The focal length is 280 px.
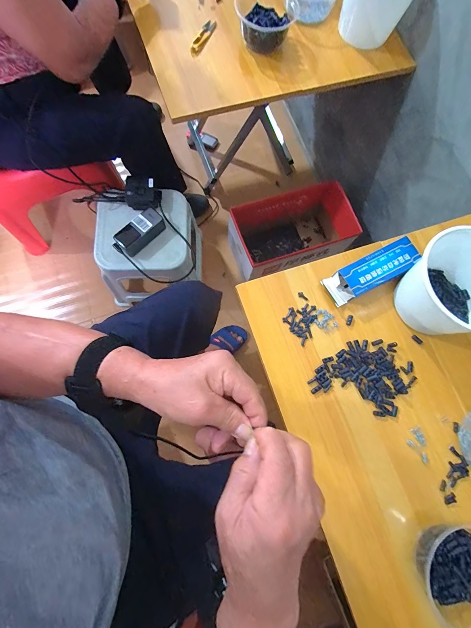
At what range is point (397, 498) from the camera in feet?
1.428

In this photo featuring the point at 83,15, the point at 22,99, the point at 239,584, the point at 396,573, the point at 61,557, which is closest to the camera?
the point at 239,584

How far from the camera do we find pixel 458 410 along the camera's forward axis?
465mm

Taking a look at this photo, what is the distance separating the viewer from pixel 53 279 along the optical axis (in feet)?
3.392

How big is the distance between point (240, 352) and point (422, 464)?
23.74 inches

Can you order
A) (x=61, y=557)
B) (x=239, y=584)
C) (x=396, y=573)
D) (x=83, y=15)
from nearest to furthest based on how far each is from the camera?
(x=239, y=584) < (x=61, y=557) < (x=396, y=573) < (x=83, y=15)

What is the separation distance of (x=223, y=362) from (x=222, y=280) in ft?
2.637

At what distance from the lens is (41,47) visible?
0.574m

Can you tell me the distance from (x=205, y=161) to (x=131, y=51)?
0.529 meters

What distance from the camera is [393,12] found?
0.600 m

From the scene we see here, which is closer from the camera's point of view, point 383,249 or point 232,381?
point 232,381

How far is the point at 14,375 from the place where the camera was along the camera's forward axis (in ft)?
0.848

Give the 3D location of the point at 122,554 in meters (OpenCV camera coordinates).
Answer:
(-0.129, 0.274, 0.316)

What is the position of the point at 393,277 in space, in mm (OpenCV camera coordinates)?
(280, -65, 492)

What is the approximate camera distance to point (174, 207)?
0.795 metres

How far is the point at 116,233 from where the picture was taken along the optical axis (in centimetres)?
73.7

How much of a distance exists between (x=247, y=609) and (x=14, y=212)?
1.116 meters

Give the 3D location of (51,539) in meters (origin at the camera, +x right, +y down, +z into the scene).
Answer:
(-0.152, 0.186, 0.229)

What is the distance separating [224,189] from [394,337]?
919 millimetres

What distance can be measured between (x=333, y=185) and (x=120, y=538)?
1037 mm

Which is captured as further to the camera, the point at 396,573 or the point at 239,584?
the point at 396,573

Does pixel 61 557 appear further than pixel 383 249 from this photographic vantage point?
No

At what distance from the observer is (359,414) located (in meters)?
0.454
